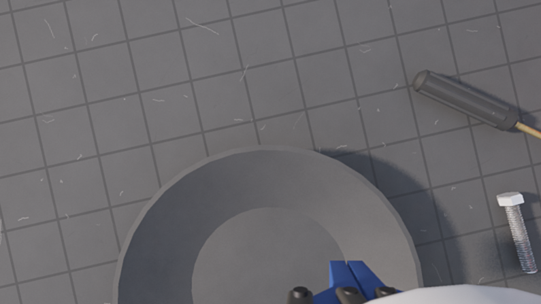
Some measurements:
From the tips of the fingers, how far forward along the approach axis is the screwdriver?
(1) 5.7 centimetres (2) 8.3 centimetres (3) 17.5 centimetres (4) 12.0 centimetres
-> (1) 5.7 centimetres
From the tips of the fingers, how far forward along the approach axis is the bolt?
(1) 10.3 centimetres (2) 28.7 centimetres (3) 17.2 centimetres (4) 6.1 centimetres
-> (4) 6.1 centimetres
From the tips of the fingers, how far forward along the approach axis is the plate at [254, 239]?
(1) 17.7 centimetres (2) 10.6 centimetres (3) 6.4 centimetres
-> (3) 6.4 centimetres
